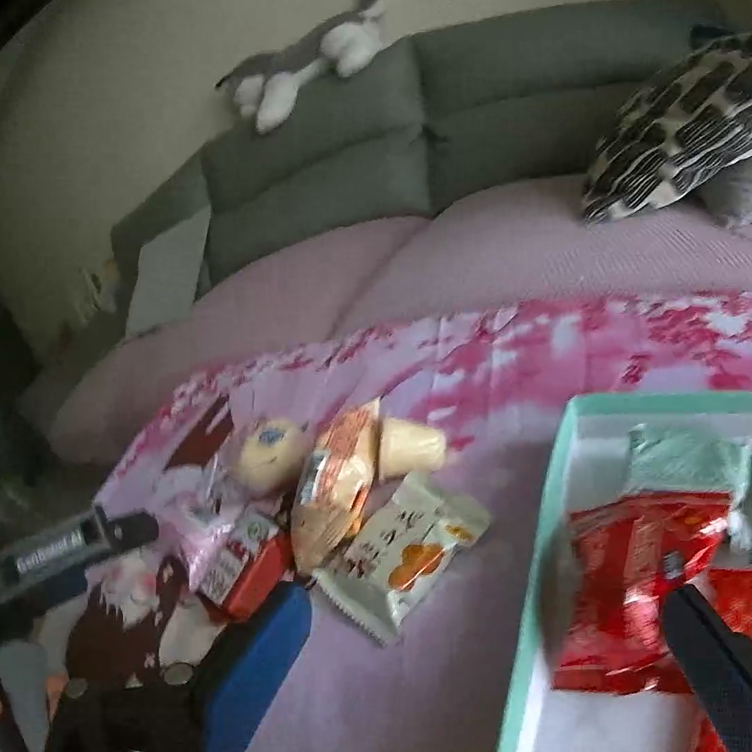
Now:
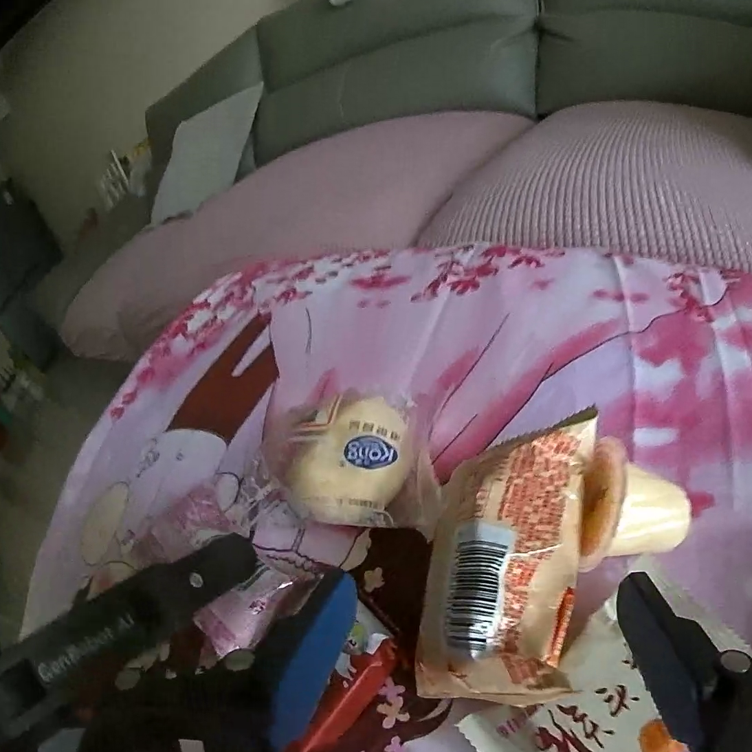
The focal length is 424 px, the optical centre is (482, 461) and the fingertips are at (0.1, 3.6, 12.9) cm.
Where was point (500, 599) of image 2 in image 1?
[317, 479]
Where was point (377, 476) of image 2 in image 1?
[277, 448]
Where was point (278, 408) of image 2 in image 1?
[233, 443]
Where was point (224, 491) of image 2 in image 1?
[201, 492]
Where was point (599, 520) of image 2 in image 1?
[379, 447]
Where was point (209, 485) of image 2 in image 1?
[193, 491]
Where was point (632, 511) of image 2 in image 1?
[396, 440]
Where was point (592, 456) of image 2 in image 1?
[377, 417]
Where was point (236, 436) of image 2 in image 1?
[208, 464]
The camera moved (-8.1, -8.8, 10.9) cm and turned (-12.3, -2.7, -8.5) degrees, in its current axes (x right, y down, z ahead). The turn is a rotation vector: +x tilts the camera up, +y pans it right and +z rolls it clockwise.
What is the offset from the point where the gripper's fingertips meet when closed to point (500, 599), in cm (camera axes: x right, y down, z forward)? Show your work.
Match in image 1: (317, 479)
Lens distortion: small
Corrected for the turn = (317, 479) rotated by (12.3, 2.7, 8.5) degrees = (342, 365)
Disparity in y = 365 − 599 = -234 px
Pixels from centre = 365 − 461 = -96 px
Depth = (focal length × move down − pixels from centre × move ahead) ÷ disparity = (424 × (-8.8) − (-96) × 10.9) ÷ (-234) = (-3731.2 − (-1046.4)) ÷ (-234) = -2684.8 ÷ (-234) = 11.5 cm
Right of the camera ≈ 0.5 cm
Down from the camera ≈ 3.9 cm
From the fingertips = (right, down, depth) − fingertips = (0.5, 3.9, 11.5) − (0.1, 3.6, 12.9) = (0.4, 0.3, -1.4) cm
Would the fingertips close on that exact spot? yes
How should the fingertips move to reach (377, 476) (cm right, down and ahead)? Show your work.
Match in image 1: (277, 448)
Lens distortion: noticeable, but triangulation still works here
Corrected for the turn = (277, 448) rotated by (12.3, 2.7, 8.5) degrees = (305, 327)
Disparity in y = 327 − 476 = -149 px
Pixels from centre = 327 − 461 = -134 px
Depth = (focal length × move down − pixels from centre × move ahead) ÷ disparity = (424 × (-8.8) − (-134) × 10.9) ÷ (-149) = (-3731.2 − (-1460.6)) ÷ (-149) = -2270.6 ÷ (-149) = 15.2 cm
Right of the camera = (x − centre x) × depth ÷ focal length = (377 − 482) × 15.2 ÷ 424 = -3.8 cm
Down from the camera = (y − centre y) × depth ÷ focal length = (476 − 461) × 15.2 ÷ 424 = 0.5 cm
From the fingertips = (right, down, depth) − fingertips = (-3.8, 0.5, 15.2) − (0.1, 3.6, 12.9) = (-3.9, -3.1, 2.3) cm
Would the fingertips close on that exact spot? no
